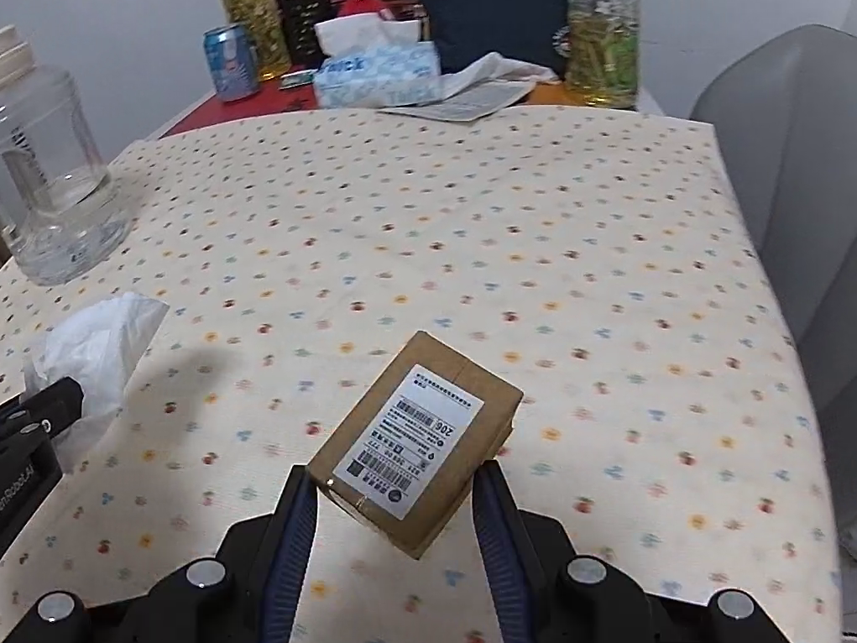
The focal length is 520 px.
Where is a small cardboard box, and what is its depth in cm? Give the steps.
Location: (402, 458)
Opposite edges: (360, 517), (472, 363)
Size in the image = √((472 - 360)² + (517 - 363)²) = 190 px
Physical size ≈ 4.5 cm
Distance from the camera = focal length · physical size / size in the image = 520 · 4.5 / 190 = 12.3 cm
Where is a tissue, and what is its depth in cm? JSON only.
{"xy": [99, 345], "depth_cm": 19.6}
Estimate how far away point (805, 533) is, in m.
0.166
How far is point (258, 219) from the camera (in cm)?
39.5
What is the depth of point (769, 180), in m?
0.469
